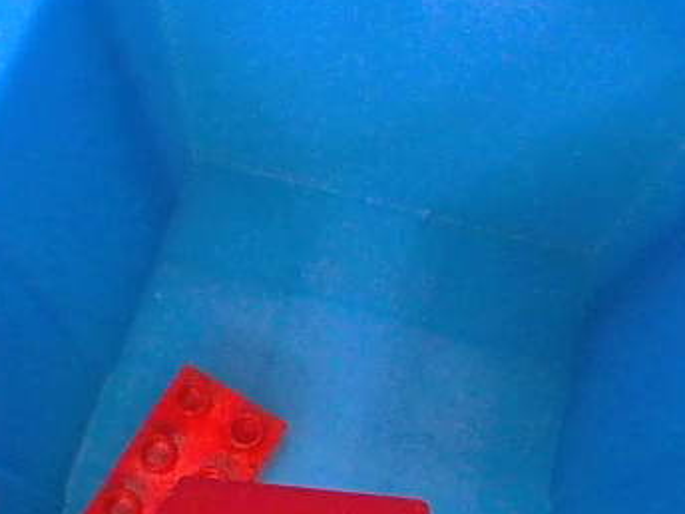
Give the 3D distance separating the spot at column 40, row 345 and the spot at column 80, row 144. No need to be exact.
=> approximately 5cm
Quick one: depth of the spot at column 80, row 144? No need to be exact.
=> approximately 16cm
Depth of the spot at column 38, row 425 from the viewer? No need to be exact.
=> approximately 18cm
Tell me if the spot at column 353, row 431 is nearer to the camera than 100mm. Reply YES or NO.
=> NO
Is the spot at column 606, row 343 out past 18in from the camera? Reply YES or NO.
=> NO
